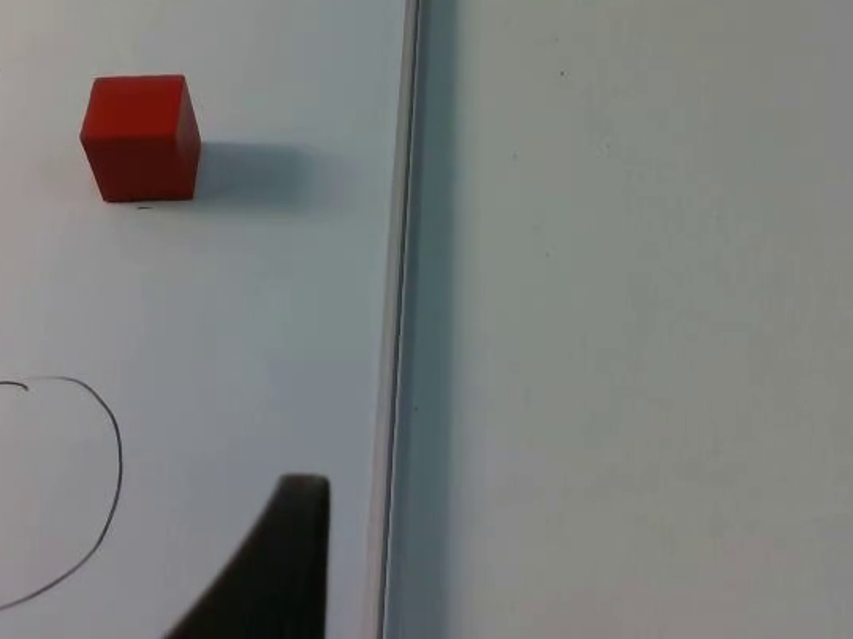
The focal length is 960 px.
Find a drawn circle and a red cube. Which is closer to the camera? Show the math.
Drawn circle: at (100, 514), depth: about 42.1 cm
Red cube: at (143, 136), depth: about 50.3 cm
Depths: 42.1 < 50.3
Answer: drawn circle
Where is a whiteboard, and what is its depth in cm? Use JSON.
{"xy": [258, 309], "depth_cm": 49.0}
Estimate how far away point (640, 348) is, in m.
0.461
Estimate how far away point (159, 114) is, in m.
0.511
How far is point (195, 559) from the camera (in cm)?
40.5
